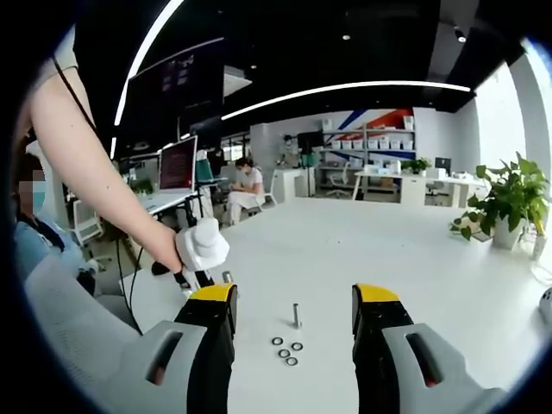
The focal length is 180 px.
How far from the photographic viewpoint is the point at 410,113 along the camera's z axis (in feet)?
13.16

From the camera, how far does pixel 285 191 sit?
3760 millimetres

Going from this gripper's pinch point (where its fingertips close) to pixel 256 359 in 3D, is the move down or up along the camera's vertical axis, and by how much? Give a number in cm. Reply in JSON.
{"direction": "down", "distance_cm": 19.0}

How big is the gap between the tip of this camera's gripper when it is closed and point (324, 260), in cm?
39.7

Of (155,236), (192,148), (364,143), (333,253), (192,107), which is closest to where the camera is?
(155,236)

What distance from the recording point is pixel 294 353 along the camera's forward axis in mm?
221

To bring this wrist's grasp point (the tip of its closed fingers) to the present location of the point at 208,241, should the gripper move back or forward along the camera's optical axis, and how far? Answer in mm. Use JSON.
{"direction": "forward", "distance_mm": 109}

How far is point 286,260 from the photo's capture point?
1.697 ft

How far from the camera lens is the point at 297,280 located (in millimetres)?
420

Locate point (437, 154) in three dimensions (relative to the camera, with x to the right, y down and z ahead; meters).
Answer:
(4.167, -1.426, 3.743)

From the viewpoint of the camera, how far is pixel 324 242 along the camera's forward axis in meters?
0.61

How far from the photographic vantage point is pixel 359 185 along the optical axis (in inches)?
181.27

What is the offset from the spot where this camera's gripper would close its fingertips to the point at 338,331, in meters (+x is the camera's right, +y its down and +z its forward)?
(0.074, 0.167, 0.129)

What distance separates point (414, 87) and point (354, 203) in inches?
194.23

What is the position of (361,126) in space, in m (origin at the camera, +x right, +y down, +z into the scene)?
(2.232, -2.457, 4.987)

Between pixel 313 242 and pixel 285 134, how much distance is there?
19.709 feet

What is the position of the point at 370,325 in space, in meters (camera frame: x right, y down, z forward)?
(0.035, 0.052, 0.061)

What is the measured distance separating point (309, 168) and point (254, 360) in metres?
4.22

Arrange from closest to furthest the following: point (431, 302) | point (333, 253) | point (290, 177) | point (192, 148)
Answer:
point (431, 302) < point (333, 253) < point (192, 148) < point (290, 177)

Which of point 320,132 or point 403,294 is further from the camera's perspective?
point 320,132

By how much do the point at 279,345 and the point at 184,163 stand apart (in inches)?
30.97

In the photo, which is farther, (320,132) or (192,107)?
(320,132)

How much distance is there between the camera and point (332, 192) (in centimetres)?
481.8

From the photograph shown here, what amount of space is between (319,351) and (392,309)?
0.24 meters

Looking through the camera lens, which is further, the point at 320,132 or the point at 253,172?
the point at 320,132

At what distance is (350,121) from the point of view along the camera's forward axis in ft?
16.89

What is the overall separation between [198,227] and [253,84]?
440.4 cm
